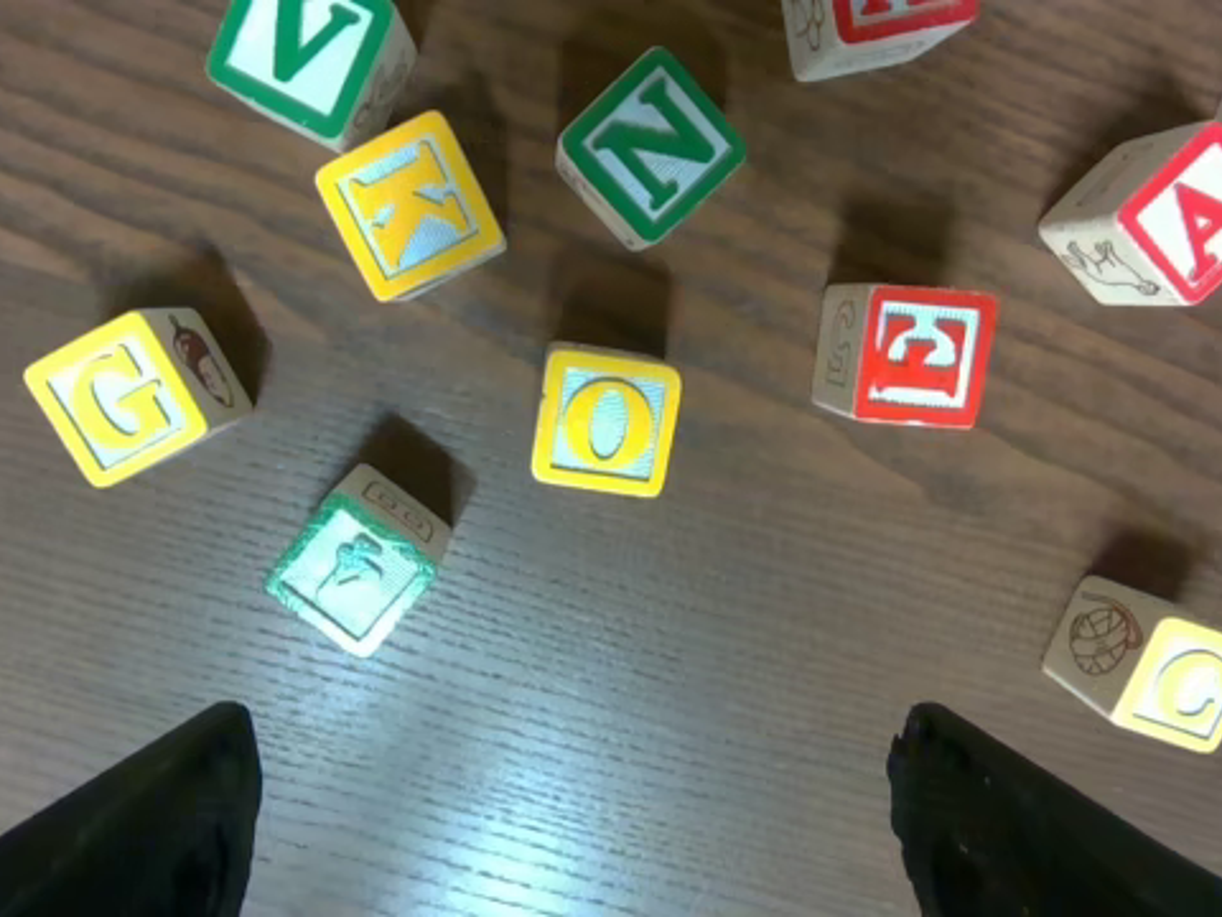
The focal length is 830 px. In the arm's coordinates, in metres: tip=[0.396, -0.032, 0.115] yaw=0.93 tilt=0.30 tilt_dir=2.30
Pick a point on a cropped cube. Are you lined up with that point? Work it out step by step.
Cropped cube: at (1169, 215)
Going straight down, the gripper lands at: (536, 512)
Offset right in the picture ≈ 0.137 m
Offset up in the picture ≈ 0.074 m
Picture right, in the arm's axes = (cos(yaw), sin(yaw)) = (cos(0.93), sin(0.93)) = (0.598, 0.802)
Picture up, in the arm's axes = (-sin(yaw), cos(yaw)) = (-0.802, 0.598)
Move = offset right × picture right + offset up × picture up = 0.137 × (0.598, 0.802) + 0.074 × (-0.802, 0.598) = (0.023, 0.154) m
New position = tip + move = (0.396, -0.032) + (0.023, 0.154) = (0.419, 0.122) m
Length of the move = √(0.023² + 0.154²) = 0.156 m
Lined up (within 0.02 m)? 0.156 ≥ 0.02, so no
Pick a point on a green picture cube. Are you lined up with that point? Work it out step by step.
Green picture cube: at (311, 59)
Going straight down, the gripper lands at: (536, 512)
Offset right in the picture ≈ -0.046 m
Offset up in the picture ≈ 0.100 m
Picture right, in the arm's axes = (cos(yaw), sin(yaw)) = (cos(0.93), sin(0.93)) = (0.598, 0.802)
Picture up, in the arm's axes = (-sin(yaw), cos(yaw)) = (-0.802, 0.598)
Move = offset right × picture right + offset up × picture up = -0.046 × (0.598, 0.802) + 0.100 × (-0.802, 0.598) = (-0.108, 0.023) m
New position = tip + move = (0.396, -0.032) + (-0.108, 0.023) = (0.288, -0.009) m
Length of the move = √((-0.108)² + 0.023²) = 0.110 m
Lined up (within 0.02 m)? 0.110 ≥ 0.02, so no
